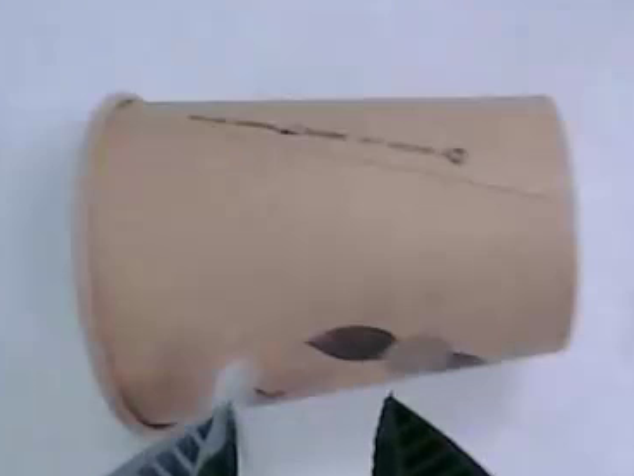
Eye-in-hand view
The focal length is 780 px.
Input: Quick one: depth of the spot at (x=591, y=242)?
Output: About 6.6 inches.
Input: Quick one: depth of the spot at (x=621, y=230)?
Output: About 6.5 inches.
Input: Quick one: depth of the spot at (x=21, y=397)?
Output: About 7.6 inches.
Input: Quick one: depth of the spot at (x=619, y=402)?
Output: About 6.6 inches.
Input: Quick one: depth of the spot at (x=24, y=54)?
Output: About 7.3 inches.
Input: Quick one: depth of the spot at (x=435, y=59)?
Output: About 6.6 inches.
